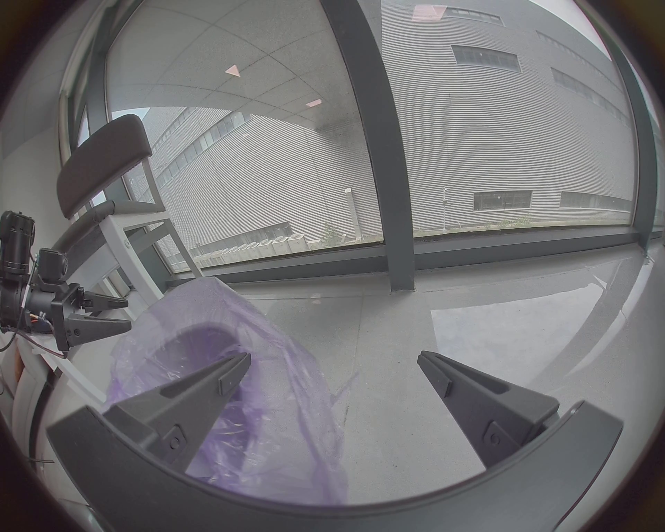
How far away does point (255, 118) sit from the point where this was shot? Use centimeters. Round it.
41cm from the camera.
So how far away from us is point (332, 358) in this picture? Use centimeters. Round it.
Depth: 35cm.
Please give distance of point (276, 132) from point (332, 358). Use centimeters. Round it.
That's roughly 60cm.
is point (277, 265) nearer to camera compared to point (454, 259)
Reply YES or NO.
NO.
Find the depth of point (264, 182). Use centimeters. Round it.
Depth: 53cm.
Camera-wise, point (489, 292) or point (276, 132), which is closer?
That would be point (489, 292).
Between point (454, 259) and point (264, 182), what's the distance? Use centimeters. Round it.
Roughly 63cm in a straight line.
